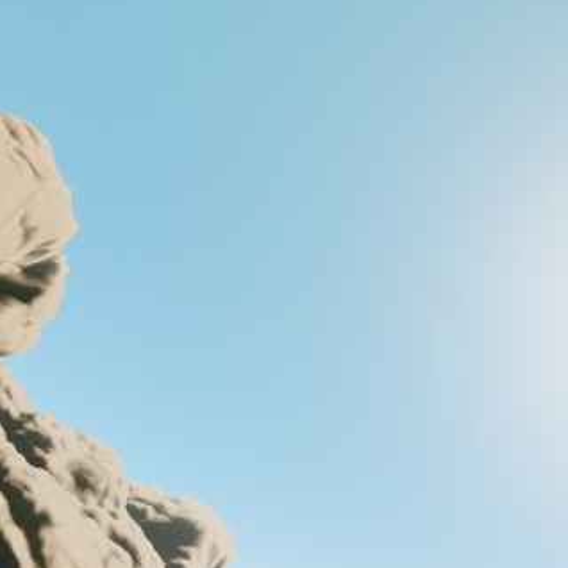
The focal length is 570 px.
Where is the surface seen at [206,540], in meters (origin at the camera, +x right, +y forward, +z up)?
(-8.88, 62.82, -30.25)

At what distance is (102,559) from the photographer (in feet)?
120

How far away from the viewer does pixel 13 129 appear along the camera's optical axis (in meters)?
26.5

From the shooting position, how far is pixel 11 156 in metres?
25.0

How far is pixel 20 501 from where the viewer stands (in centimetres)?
3427

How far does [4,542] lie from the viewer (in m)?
29.6

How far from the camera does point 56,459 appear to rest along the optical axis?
44455mm

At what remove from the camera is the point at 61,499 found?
40.3 meters

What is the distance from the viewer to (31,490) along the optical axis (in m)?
35.5

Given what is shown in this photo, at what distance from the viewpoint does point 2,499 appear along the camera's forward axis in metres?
32.6

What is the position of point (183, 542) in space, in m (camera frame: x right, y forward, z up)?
(-11.20, 60.17, -29.40)
